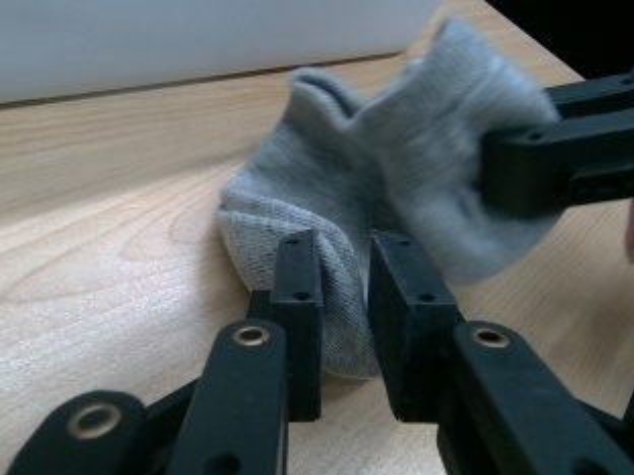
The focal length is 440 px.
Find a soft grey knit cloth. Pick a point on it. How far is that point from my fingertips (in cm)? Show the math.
Where the fingertips would meet: pixel (338, 273), depth ≈ 11.4 cm
Soft grey knit cloth: pixel (362, 167), depth ≈ 11.2 cm
Forward = object depth - fingertip depth = 11.2 - 11.4 = -0.2 cm
Right of the fingertips ≈ 0.6 cm
Down from the fingertips ≈ -2.7 cm
Total distance = √(forward² + right² + down²) = √((-0.2)² + 0.6² + (-2.7)²) = 2.8 cm
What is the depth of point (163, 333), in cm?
11.6
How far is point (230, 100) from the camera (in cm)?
18.7
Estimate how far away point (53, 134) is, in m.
0.142
